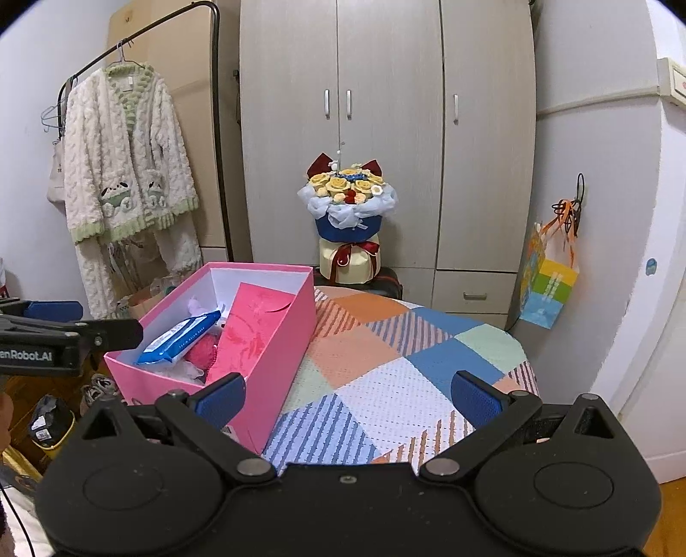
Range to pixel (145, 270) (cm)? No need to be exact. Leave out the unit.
140
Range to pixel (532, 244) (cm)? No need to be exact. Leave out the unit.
85
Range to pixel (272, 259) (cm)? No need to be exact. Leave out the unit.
122
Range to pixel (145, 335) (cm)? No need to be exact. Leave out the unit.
39
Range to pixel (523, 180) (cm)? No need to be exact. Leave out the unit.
98
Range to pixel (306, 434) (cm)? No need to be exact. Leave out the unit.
37
